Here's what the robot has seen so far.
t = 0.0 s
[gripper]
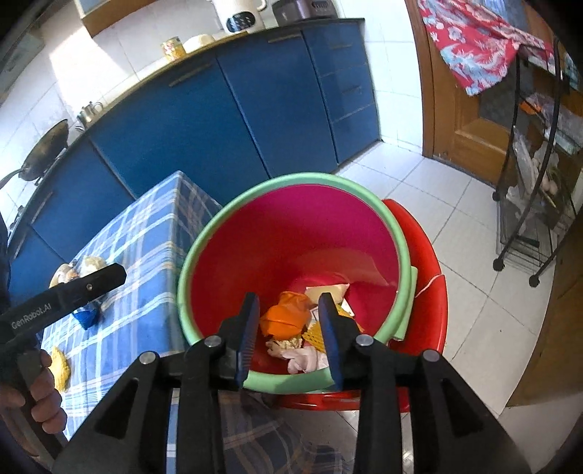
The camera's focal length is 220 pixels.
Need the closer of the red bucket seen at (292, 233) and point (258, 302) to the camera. point (258, 302)
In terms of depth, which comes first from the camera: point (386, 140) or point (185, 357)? point (185, 357)
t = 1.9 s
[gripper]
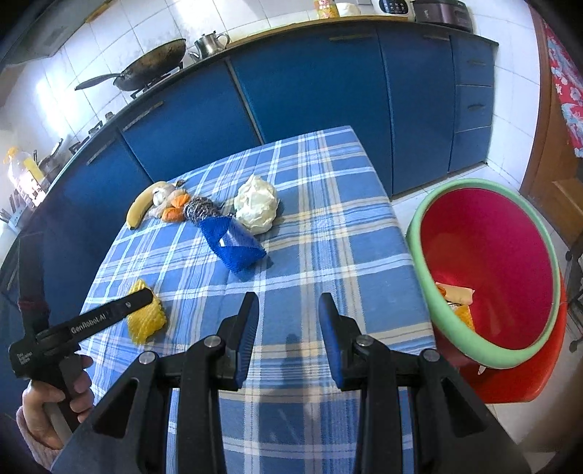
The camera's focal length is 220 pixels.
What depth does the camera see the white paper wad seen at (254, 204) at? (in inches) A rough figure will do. 9
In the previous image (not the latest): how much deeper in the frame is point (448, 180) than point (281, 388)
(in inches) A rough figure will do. 29
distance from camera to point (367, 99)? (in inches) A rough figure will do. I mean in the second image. 23
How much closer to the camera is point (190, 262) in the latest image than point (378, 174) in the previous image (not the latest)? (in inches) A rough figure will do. 30
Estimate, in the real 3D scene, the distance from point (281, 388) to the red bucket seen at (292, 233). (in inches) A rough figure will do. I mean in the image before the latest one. 9
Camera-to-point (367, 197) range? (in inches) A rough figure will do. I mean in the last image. 10
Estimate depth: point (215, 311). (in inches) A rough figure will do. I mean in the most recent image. 8
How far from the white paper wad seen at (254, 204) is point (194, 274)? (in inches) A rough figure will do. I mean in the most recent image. 5
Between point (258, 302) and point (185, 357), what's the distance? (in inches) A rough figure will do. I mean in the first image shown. 2
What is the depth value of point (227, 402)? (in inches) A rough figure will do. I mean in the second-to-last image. 7
